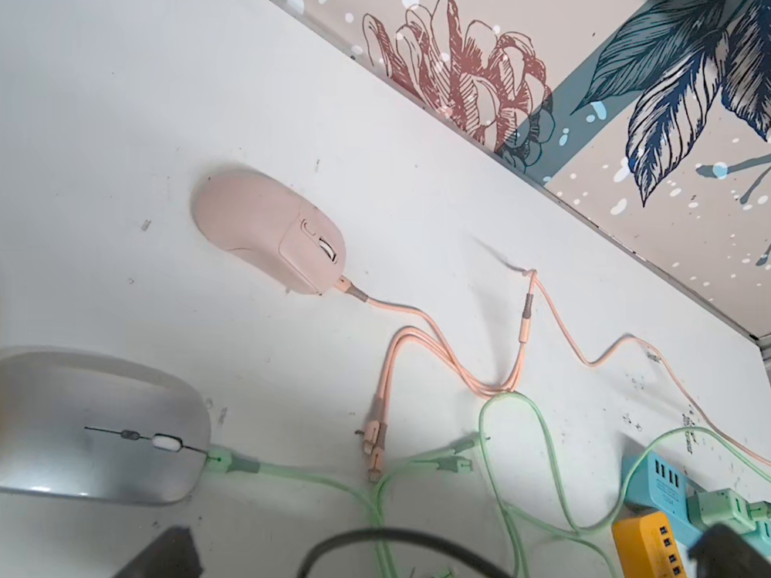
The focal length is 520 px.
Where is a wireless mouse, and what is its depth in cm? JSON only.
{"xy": [254, 217], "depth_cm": 34.9}
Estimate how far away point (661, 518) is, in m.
0.482
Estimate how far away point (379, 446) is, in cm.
36.4
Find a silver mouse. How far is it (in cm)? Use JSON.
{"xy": [83, 426], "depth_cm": 25.4}
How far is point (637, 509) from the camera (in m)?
0.504
